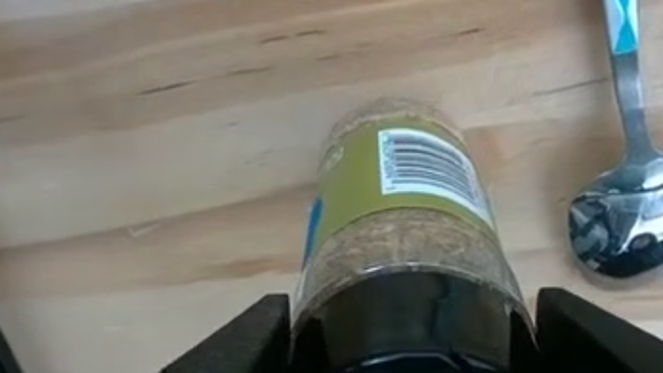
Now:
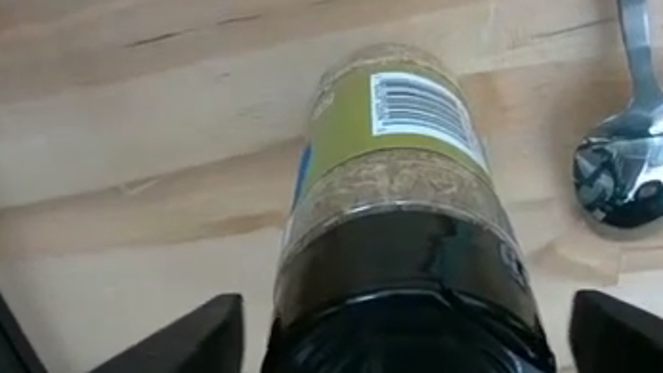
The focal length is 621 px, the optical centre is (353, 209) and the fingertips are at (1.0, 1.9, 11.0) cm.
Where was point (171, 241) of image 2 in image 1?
[173, 283]
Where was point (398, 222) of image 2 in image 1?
[408, 283]
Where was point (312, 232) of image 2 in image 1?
[325, 291]
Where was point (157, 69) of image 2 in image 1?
[167, 117]
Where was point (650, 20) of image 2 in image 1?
[642, 81]
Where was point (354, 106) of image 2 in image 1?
[363, 163]
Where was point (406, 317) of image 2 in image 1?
out of view
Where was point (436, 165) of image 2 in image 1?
[444, 225]
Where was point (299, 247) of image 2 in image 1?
[313, 305]
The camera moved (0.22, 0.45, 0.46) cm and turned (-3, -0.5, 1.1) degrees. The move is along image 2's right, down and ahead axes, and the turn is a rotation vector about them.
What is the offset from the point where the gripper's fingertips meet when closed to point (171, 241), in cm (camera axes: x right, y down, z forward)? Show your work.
Match in image 1: (173, 283)
Lens distortion: small
Corrected for the turn = (173, 283) rotated by (3, 0.5, -1.1) degrees = (181, 253)
Parallax in y = 253 - 241 = 12 px
Pixels from centre = 253 - 209 = 44 px
Depth = (focal length * move down - pixels from centre * move ahead) / parallax = (621 * 0.45 - 44 * 0.46) / 12 = (279.45 - 20.24) / 12 = 259.21 / 12 = 21.6 cm
Right of the camera = (x - centre x) * depth / focal length = (171 - 353) * 21.6 / 621 = -6.3 cm
Down from the camera = (y - centre y) * depth / focal length = (241 - 209) * 21.6 / 621 = 1.1 cm
From the fingertips = (right, down, depth) - fingertips = (-6.3, 1.1, 21.6) - (1.0, 1.9, 11.0) = (-7.3, -0.8, 10.6) cm
Is that point where the fingertips would close? no
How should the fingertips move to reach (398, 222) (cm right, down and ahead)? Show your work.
Match in image 1: (408, 283)
Lens distortion: small
Corrected for the turn = (408, 283) rotated by (3, 0.5, -1.1) degrees = (414, 249)
Parallax in y = 249 - 222 = 27 px
Pixels from centre = 249 - 209 = 40 px
Depth = (focal length * move down - pixels from centre * move ahead) / parallax = (621 * 0.45 - 40 * 0.46) / 27 = (279.45 - 18.4) / 27 = 261.05 / 27 = 9.7 cm
Right of the camera = (x - centre x) * depth / focal length = (398 - 353) * 9.7 / 621 = 0.7 cm
Down from the camera = (y - centre y) * depth / focal length = (222 - 209) * 9.7 / 621 = 0.2 cm
From the fingertips = (right, down, depth) - fingertips = (0.7, 0.2, 9.7) - (1.0, 1.9, 11.0) = (-0.3, -1.7, -1.3) cm
Is that point where the fingertips would close? no
